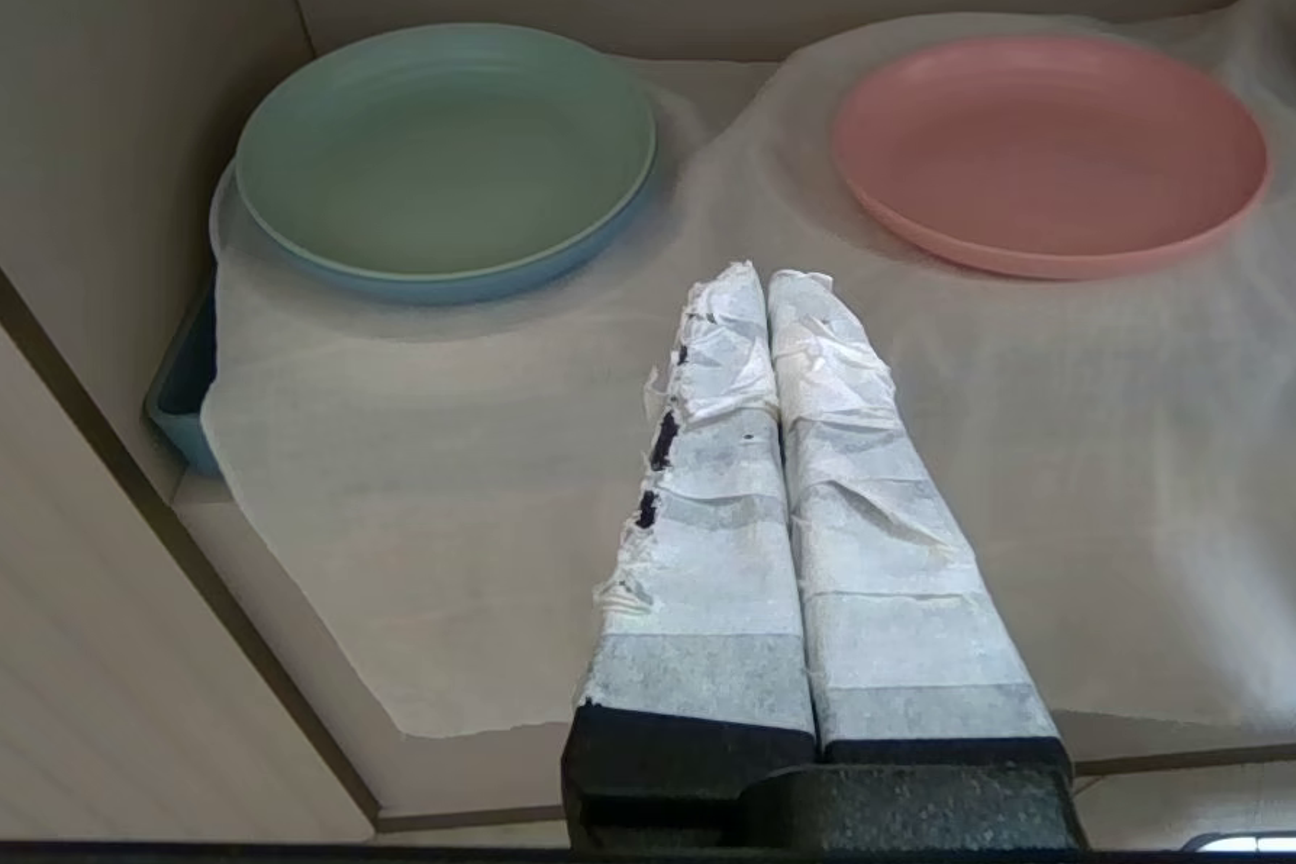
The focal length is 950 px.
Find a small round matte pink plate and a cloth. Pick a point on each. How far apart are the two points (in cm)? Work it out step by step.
Small round matte pink plate: at (1048, 154), depth ≈ 46.8 cm
Cloth: at (1267, 451), depth ≈ 42.2 cm
Difference across the image ≈ 16.5 cm
Depth difference = 46.8 - 42.2 = 4.6 cm
Straight-line distance = √(difference across the image² + depth difference²) = √(16.5² + 4.6²) = 17.1 cm
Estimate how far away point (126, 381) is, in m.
0.39
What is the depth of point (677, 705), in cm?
7.2
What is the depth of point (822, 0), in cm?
63.7
